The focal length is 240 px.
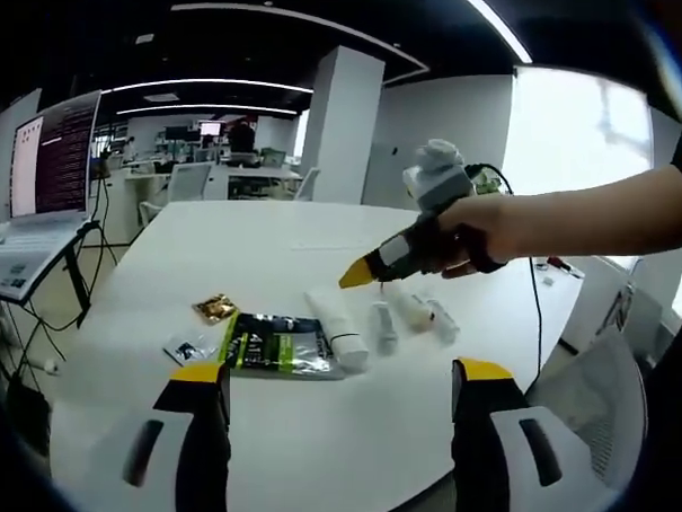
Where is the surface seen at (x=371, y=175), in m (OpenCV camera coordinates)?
(0.546, -1.450, 4.109)

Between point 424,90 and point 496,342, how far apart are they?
383.2 cm

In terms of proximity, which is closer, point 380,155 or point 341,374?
point 341,374

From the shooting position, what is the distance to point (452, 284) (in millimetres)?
576

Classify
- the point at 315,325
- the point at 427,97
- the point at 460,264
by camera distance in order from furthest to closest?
the point at 427,97
the point at 315,325
the point at 460,264

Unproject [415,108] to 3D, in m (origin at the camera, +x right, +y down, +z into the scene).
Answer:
(1.161, -2.303, 3.097)

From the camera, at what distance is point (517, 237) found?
0.555 ft

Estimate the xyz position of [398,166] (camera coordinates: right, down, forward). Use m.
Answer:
(0.909, -1.419, 3.523)

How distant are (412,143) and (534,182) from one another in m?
1.96

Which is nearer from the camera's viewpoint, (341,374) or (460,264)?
(460,264)

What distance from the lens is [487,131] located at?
2155mm

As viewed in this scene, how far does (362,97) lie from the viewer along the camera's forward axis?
8.931 ft

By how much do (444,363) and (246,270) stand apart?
0.42m

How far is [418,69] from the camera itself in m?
2.68

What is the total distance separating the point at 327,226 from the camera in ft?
2.83

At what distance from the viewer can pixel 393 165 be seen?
11.843 ft

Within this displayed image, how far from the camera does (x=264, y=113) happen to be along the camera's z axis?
546.3 centimetres

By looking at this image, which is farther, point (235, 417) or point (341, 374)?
point (341, 374)

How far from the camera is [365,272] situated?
260 millimetres

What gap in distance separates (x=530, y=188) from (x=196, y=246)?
2.77 meters

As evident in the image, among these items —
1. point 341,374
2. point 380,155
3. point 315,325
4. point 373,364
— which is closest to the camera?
point 341,374

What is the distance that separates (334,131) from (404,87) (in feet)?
5.84

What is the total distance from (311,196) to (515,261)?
7.983ft
